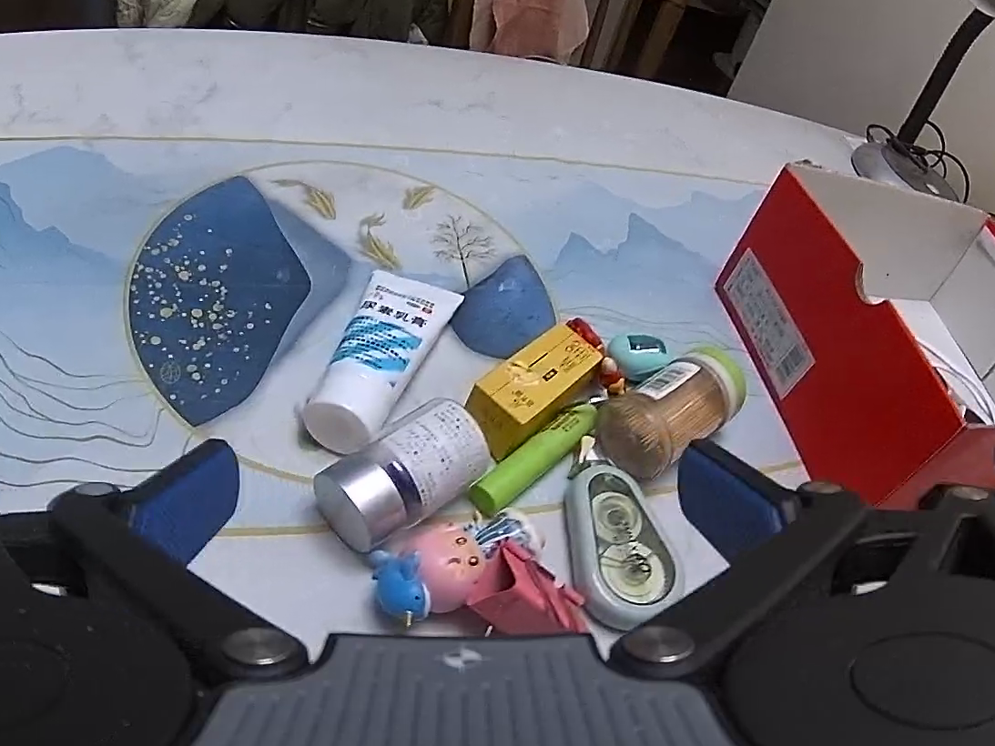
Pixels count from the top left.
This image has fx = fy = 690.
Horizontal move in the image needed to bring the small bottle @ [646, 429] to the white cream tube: left.
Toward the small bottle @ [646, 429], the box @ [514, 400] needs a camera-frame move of 65 millimetres to the right, 16 millimetres down and 0 millimetres forward.
